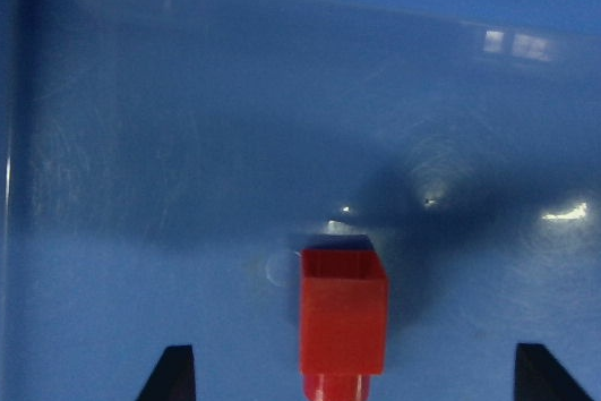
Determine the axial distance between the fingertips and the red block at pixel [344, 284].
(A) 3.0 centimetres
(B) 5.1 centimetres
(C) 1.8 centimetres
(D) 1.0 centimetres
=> A
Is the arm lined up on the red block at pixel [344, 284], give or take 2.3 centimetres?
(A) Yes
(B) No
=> A
